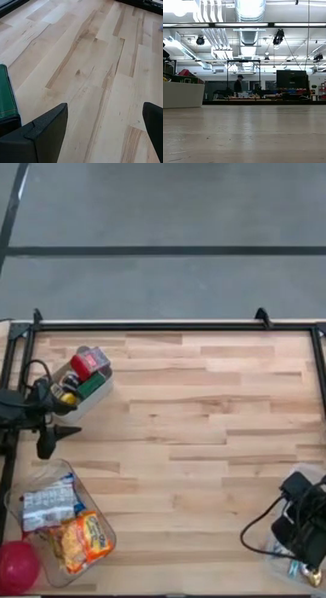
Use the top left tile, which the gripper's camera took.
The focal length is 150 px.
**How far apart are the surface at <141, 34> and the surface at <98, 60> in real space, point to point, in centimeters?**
23.1 centimeters

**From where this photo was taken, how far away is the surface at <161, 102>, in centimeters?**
31.0 centimeters

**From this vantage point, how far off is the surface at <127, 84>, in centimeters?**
33.3 centimeters

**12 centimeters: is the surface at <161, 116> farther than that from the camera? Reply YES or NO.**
NO

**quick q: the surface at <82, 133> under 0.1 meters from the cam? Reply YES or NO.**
NO

